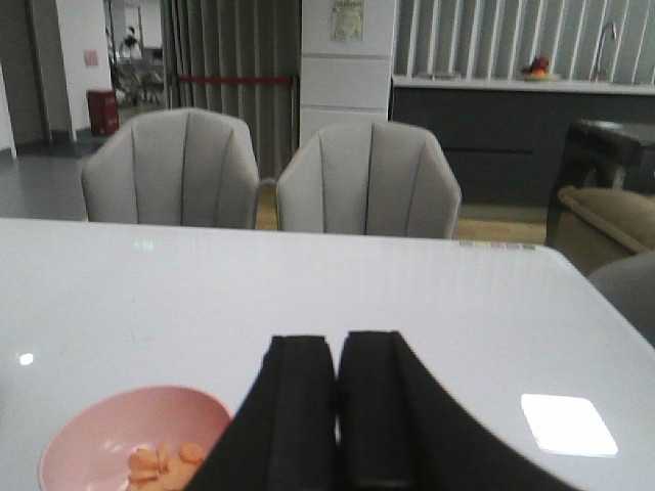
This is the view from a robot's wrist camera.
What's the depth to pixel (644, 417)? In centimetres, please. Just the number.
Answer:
50.2
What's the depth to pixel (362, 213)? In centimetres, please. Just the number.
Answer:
139.5
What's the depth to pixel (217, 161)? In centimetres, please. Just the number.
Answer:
141.5
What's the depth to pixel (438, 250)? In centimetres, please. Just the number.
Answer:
89.7
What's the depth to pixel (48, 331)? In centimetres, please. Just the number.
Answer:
61.1
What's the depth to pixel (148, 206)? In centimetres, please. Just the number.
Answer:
145.5
